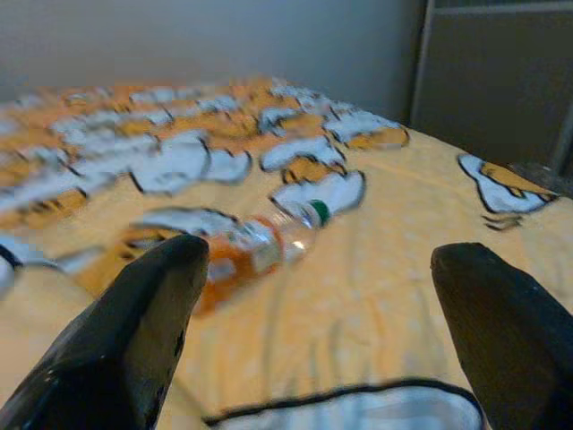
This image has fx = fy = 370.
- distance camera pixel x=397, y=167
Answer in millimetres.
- 526 millimetres
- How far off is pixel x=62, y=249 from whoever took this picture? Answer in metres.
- 0.374 metres
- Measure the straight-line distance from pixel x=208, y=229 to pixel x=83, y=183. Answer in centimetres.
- 26.0 centimetres
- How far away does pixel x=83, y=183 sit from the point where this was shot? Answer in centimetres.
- 52.7 centimetres
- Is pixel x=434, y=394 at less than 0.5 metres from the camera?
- yes
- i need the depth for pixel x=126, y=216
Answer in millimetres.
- 427 millimetres
